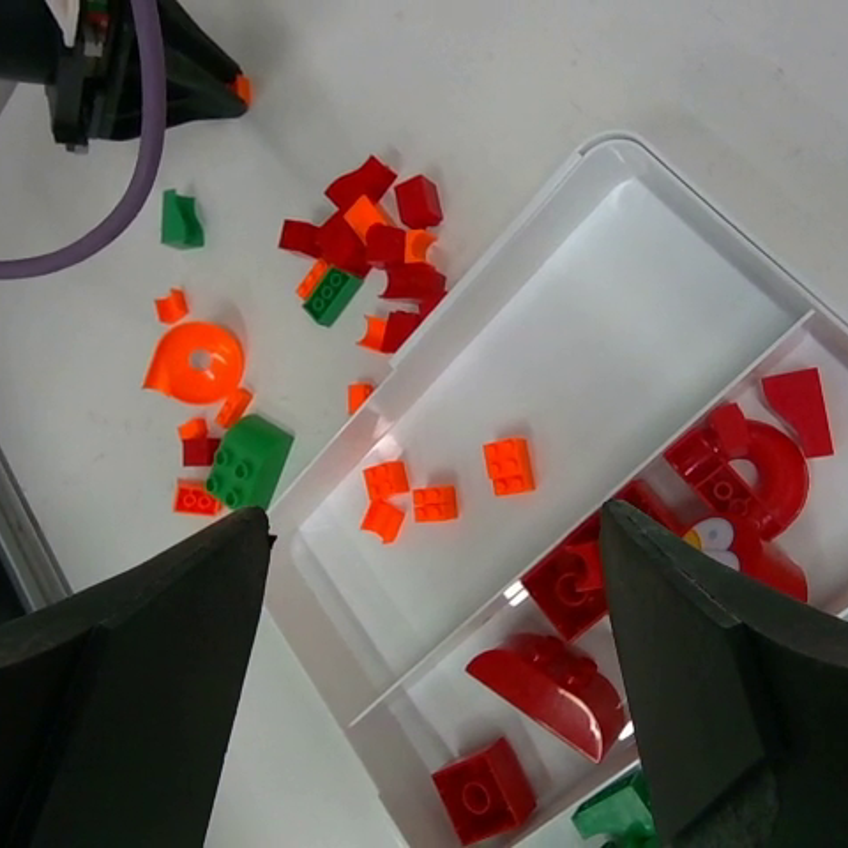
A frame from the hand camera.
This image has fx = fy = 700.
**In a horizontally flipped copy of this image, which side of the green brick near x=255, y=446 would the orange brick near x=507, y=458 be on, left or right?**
left

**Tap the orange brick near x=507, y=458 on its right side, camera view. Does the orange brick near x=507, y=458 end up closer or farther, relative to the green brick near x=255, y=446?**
closer

